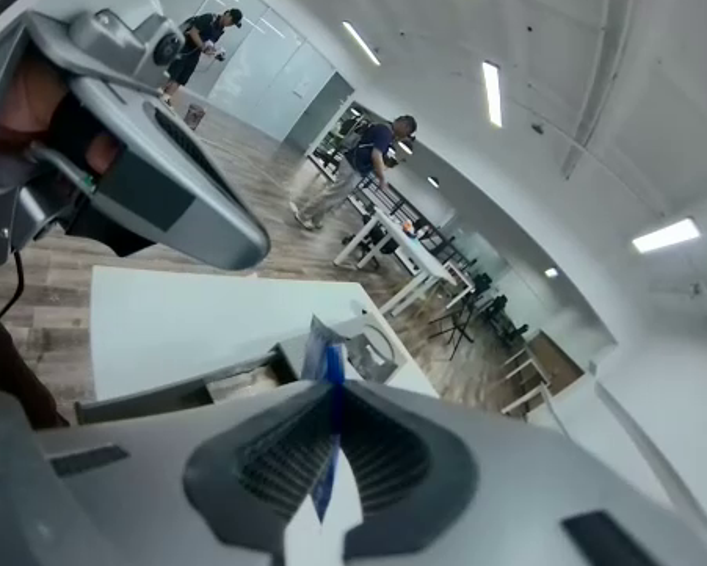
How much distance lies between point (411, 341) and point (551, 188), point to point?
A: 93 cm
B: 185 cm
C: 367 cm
C
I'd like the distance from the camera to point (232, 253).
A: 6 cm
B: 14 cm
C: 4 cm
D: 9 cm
D
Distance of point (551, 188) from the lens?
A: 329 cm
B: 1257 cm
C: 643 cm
A
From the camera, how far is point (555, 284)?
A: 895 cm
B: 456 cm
B
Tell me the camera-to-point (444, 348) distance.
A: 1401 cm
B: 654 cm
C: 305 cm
C
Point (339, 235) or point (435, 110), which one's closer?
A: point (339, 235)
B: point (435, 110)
A
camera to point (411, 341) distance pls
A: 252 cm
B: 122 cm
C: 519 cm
A
